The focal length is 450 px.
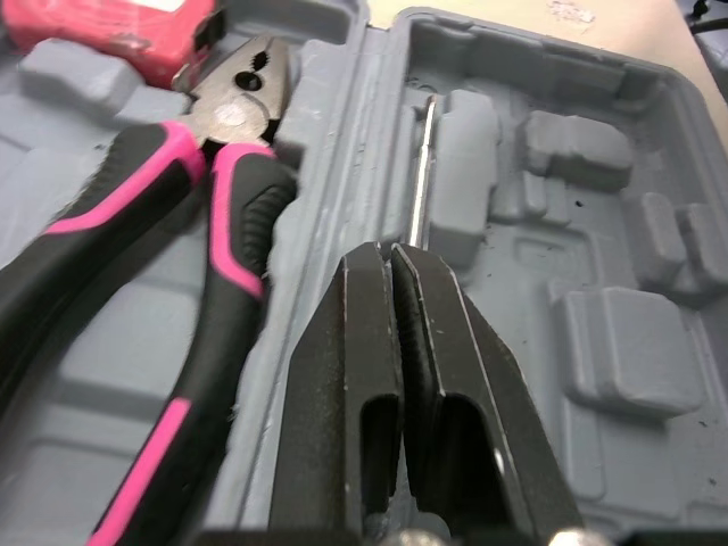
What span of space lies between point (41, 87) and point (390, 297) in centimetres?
12.6

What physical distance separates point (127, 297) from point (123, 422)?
0.03m

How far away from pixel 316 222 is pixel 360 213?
0.037 feet

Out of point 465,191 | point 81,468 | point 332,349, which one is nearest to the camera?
point 332,349

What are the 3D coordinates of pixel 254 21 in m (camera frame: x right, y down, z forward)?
(-0.041, -0.094, 0.166)

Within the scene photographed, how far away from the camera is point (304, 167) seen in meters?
0.12

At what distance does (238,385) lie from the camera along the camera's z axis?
0.09 meters

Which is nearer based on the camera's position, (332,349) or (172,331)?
(332,349)

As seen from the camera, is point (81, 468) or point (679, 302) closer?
point (81, 468)

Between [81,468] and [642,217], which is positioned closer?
[81,468]

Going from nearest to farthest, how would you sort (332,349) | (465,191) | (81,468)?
(332,349), (81,468), (465,191)

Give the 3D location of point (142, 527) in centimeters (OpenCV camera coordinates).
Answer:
(-3.8, 4.4, 7.7)

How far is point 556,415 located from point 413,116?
95mm

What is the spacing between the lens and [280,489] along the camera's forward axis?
52mm

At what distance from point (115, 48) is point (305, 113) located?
6.0 cm

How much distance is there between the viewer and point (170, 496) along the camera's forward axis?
0.265 feet

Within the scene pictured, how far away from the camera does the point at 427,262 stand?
0.295 feet

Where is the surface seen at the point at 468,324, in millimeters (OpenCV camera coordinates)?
(16, 8, 67)

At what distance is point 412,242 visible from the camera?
0.378 feet

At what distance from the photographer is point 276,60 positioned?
143mm

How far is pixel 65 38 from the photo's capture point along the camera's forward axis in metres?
0.13

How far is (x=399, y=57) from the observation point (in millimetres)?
147

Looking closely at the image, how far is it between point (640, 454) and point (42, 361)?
13.9 cm
